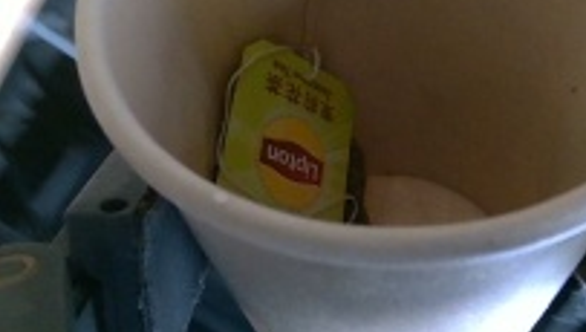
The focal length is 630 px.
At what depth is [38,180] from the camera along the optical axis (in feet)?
5.679

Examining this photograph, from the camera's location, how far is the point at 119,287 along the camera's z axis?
7.5 cm

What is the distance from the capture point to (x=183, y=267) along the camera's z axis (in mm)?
87

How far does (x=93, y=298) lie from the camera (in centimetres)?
7.5

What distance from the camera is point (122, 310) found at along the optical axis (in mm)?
76

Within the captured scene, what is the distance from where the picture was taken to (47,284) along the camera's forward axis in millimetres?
69

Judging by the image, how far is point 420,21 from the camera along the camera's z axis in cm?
12.0

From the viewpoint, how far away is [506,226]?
2.01 inches

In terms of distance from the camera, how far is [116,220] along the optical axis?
71 mm
